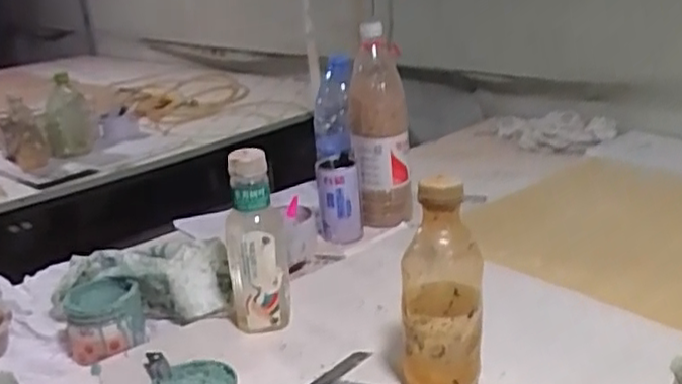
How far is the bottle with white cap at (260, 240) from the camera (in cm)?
78.8
